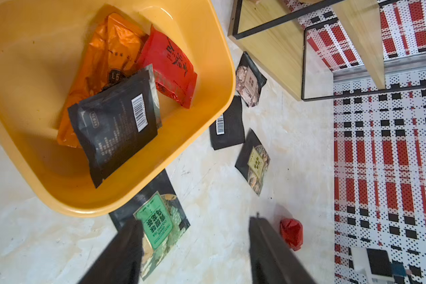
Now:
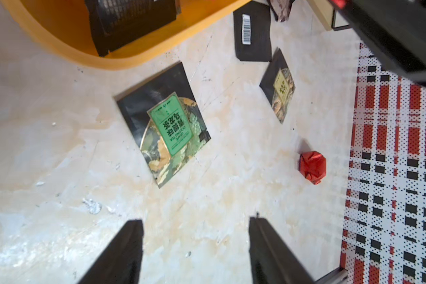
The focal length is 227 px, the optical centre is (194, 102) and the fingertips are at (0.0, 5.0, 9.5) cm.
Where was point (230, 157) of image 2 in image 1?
[209, 238]
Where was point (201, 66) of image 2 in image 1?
[181, 163]
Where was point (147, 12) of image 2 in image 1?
[133, 141]
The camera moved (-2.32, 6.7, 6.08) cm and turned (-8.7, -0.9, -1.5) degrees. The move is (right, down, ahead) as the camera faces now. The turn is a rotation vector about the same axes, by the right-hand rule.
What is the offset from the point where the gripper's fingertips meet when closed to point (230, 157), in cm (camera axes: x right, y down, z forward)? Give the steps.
Match in image 1: (209, 238)
Lens distortion: small, but non-square pixels can throw off triangulation
Estimated depth ≈ 29.3 cm
Right of the camera ≈ 4.7 cm
Down from the camera ≈ 6.7 cm
Offset = (right, down, depth) - fingertips = (4.7, 6.7, 29.3) - (0.0, 5.0, 9.5) = (4.7, 1.7, 19.8) cm
If I closed now, would that point be between the fingertips? no
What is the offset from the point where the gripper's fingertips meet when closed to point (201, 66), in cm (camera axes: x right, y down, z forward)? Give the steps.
Match in image 1: (181, 163)
Lens distortion: small, but non-square pixels can throw off triangulation
Estimated depth ≈ 25.6 cm
Right of the camera ≈ 0.8 cm
Down from the camera ≈ -3.7 cm
Offset = (right, down, depth) - fingertips = (0.8, -3.7, 25.6) - (0.0, 5.0, 9.5) = (0.8, -8.7, 16.1) cm
If I closed now, would that point be between the fingertips? no
